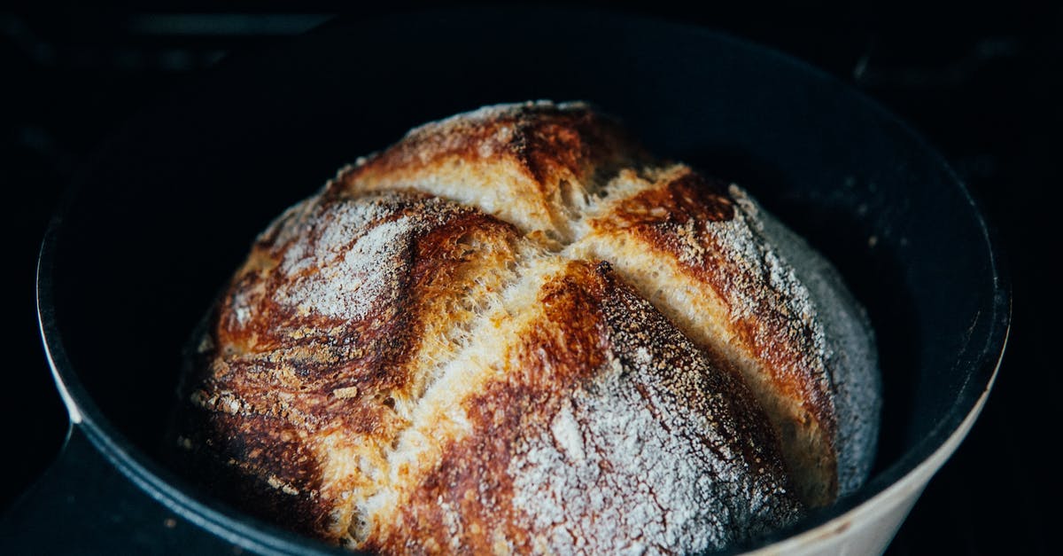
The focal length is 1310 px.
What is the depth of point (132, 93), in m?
0.531
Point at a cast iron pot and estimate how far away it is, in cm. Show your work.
Pixel: (448, 68)
Opposite edges: (39, 277), (969, 202)
Size in the image = √((969 − 39)² + (277 − 202)²) = 933 px
Real size ≈ 30.7 cm
Depth = focal length × real size ÷ size in the image = 1310 × 30.7 ÷ 933 = 43.1 cm
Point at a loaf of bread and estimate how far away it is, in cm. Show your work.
Pixel: (531, 353)
Opposite edges: (197, 353), (872, 358)
Size in the image = √((872 − 197)² + (358 − 353)²) = 675 px
Real size ≈ 18.8 cm
Depth = focal length × real size ÷ size in the image = 1310 × 18.8 ÷ 675 = 36.5 cm
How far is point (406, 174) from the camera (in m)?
0.418
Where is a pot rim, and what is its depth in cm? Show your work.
Pixel: (780, 539)
Opposite edges: (73, 419), (1004, 338)
Size in the image = √((1004 − 73)² + (419 − 338)²) = 935 px
Real size ≈ 22.3 cm
Depth = focal length × real size ÷ size in the image = 1310 × 22.3 ÷ 935 = 31.2 cm
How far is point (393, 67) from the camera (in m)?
0.460
